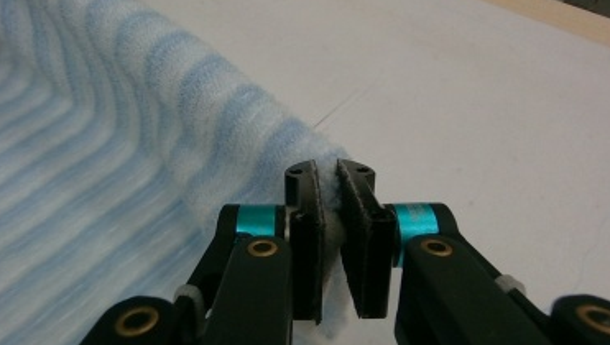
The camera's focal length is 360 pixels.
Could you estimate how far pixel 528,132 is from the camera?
19.2 centimetres

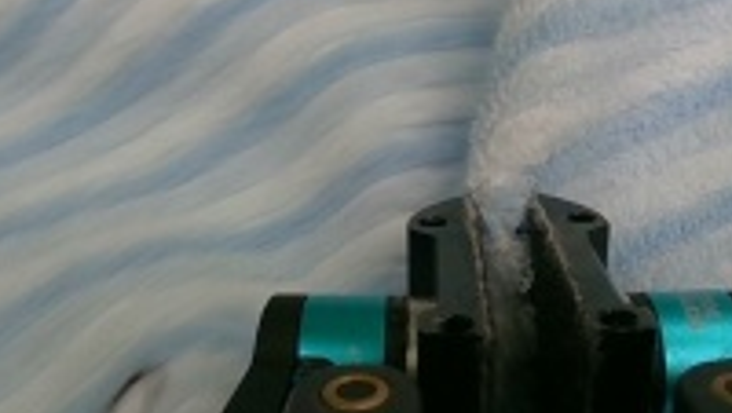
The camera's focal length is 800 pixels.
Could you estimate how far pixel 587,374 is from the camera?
7.4 centimetres

